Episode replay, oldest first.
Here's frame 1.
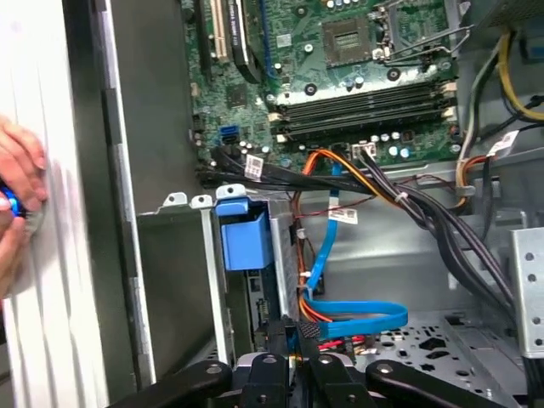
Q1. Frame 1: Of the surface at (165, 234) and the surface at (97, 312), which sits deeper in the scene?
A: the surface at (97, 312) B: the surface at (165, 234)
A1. B

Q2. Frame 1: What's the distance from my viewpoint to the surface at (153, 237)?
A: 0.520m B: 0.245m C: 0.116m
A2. B

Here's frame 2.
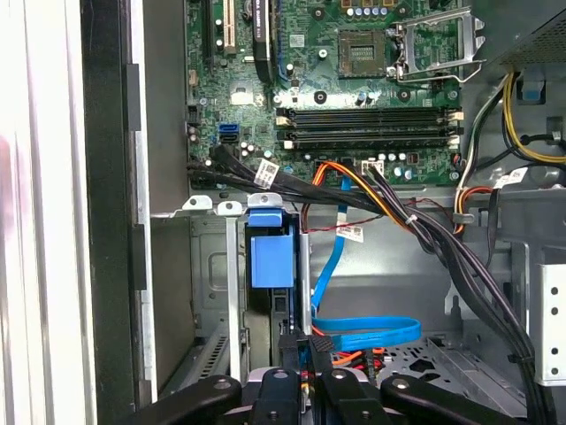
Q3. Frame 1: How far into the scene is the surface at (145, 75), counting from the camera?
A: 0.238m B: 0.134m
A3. A

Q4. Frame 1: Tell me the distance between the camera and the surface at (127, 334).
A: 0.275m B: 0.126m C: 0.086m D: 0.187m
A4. D

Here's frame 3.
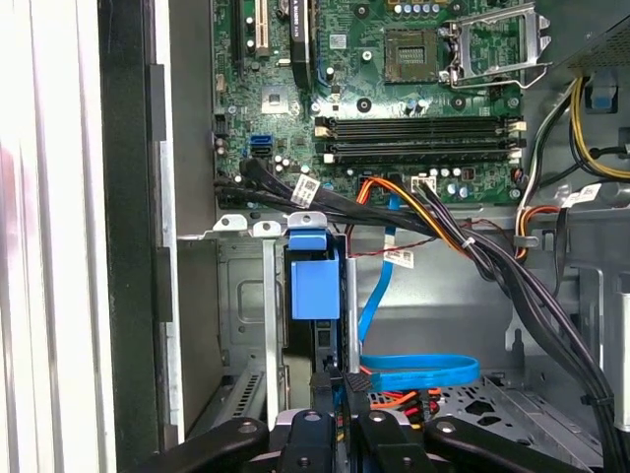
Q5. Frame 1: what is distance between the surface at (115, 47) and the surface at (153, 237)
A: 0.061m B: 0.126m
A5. B

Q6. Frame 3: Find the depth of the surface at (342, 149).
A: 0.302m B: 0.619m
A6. A

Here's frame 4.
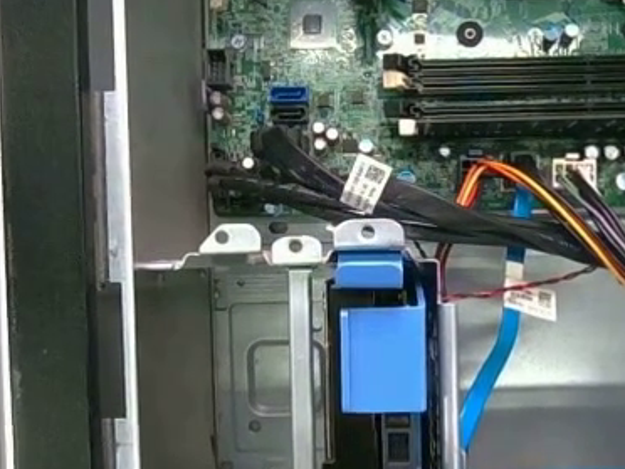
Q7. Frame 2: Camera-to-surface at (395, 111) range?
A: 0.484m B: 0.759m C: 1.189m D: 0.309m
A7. D

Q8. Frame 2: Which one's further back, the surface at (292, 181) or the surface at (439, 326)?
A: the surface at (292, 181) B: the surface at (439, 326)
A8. B

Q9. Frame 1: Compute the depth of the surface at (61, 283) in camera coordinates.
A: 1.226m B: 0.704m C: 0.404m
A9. C

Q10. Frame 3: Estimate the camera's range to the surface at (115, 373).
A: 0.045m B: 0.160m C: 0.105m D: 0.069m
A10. B

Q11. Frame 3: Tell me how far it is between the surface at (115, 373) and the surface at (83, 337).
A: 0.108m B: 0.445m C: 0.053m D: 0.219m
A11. D

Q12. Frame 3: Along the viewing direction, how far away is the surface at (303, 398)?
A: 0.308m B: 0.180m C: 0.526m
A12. B

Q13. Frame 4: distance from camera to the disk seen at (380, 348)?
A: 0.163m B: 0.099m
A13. A

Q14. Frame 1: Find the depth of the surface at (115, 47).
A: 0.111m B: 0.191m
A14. B

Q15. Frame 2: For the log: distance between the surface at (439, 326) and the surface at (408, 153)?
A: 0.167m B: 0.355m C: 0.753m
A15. A

